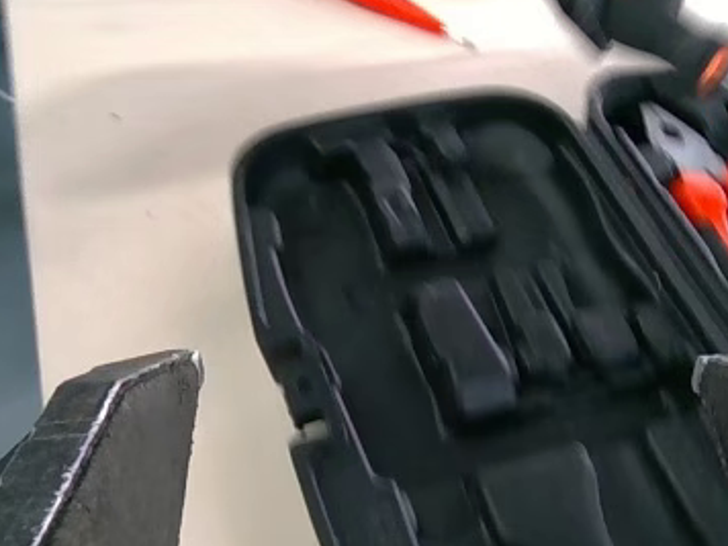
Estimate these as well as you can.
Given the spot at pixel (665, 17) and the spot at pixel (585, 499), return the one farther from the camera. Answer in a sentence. That's the spot at pixel (665, 17).
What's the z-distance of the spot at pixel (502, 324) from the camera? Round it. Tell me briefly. 0.27 meters or so.
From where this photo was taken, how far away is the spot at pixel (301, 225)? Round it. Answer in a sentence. The camera is 0.30 meters from the spot at pixel (301, 225).
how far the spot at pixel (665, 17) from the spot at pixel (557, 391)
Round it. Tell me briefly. Close to 0.14 meters.
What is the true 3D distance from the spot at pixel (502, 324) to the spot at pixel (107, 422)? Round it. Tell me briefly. 0.21 meters
